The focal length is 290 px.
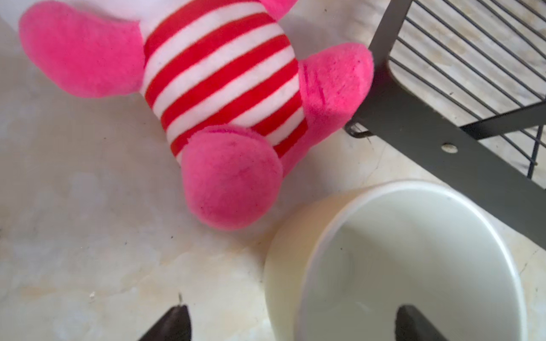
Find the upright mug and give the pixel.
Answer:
(408,252)

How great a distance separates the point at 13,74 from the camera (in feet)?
0.532

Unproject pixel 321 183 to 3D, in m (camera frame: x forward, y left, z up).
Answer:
(0.192, -0.034, -0.008)

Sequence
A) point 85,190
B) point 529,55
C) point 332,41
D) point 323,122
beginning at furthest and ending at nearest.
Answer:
point 529,55 > point 332,41 > point 85,190 > point 323,122

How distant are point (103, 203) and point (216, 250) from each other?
0.066 metres

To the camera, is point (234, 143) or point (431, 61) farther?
point (431, 61)

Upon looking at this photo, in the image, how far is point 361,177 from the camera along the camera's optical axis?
198 mm

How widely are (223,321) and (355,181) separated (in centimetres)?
11.7

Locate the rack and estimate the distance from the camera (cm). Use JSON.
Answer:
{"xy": [497, 189], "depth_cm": 16.4}

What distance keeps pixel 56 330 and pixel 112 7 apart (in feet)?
0.486

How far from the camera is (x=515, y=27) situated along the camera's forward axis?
0.758 feet

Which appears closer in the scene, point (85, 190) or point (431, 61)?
point (85, 190)

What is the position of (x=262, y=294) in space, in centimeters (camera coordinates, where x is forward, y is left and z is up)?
(17.5, 0.6, -6.9)

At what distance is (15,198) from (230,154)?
0.417ft

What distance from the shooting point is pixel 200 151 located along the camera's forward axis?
111 mm

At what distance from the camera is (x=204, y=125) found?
0.120 m

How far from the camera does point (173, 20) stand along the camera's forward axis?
0.115 metres

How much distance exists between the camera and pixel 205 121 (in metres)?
0.119

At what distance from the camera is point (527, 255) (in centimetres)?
22.1
